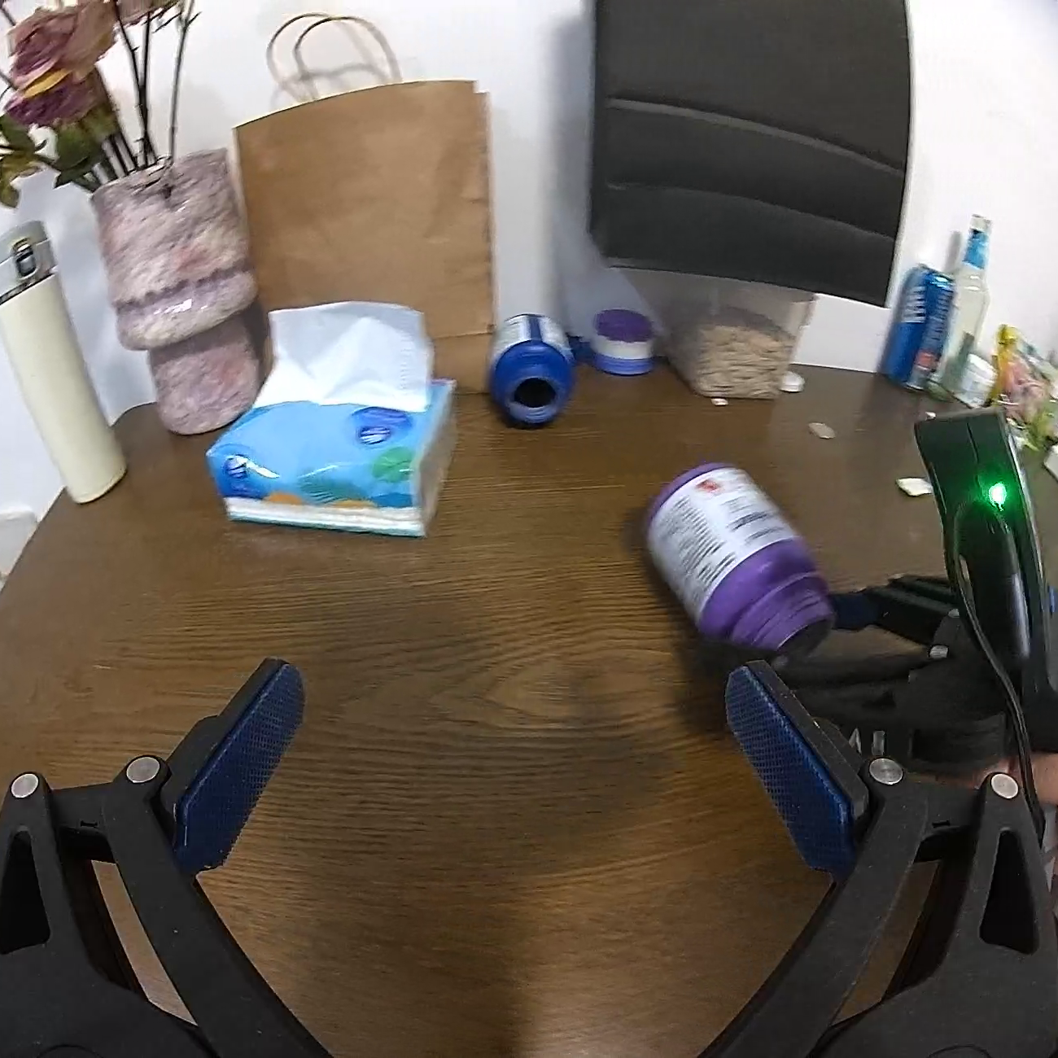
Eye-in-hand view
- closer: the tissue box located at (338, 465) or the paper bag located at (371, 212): tissue box
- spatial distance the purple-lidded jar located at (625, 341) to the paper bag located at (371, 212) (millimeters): 247
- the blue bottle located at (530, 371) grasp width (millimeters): 62
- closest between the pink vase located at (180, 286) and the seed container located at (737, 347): pink vase
